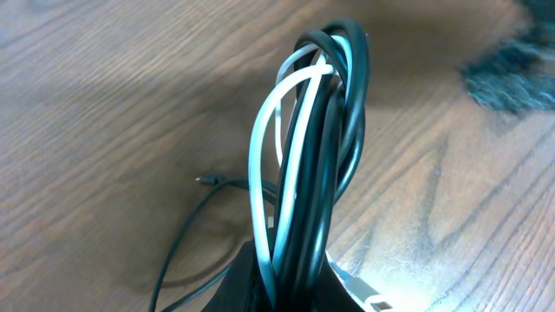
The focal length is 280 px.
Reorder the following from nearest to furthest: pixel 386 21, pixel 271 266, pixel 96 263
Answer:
pixel 271 266 → pixel 96 263 → pixel 386 21

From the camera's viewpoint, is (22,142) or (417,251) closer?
(417,251)

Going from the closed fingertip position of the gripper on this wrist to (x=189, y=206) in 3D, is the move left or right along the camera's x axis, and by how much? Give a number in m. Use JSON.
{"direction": "left", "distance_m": 0.077}

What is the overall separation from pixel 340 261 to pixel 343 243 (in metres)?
0.015

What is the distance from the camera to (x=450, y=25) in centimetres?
30.0

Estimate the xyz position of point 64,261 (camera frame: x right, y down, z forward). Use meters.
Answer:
(-0.179, 0.088, 0.232)

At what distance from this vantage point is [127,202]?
24.6cm

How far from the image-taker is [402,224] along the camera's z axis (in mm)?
238

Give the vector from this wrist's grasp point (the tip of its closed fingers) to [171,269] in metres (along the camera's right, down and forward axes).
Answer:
(-0.088, 0.059, 0.134)

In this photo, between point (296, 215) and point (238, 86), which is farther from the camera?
point (238, 86)

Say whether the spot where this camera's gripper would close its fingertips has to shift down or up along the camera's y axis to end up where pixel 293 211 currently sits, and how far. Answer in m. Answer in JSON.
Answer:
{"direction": "up", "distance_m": 0.019}

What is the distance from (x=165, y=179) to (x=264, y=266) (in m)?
0.202

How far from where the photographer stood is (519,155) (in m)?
0.255

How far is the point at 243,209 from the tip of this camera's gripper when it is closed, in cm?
15.2

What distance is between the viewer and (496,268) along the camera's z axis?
0.226 m

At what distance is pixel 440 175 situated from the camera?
25.0cm

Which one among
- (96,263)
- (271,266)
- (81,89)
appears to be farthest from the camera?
(81,89)

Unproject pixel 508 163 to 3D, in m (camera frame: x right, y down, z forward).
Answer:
(0.208, 0.006, 0.253)

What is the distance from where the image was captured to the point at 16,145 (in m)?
0.264

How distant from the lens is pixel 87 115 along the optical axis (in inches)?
10.74

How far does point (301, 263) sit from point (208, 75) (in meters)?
0.251

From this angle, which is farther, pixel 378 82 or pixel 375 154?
pixel 378 82

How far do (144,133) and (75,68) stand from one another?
0.368 ft

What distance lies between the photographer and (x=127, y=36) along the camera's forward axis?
0.301m

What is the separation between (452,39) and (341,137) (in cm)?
29.6

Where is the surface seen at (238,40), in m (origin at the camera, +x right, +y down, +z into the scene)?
(-0.043, -0.123, 0.297)

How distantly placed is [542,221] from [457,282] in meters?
0.094
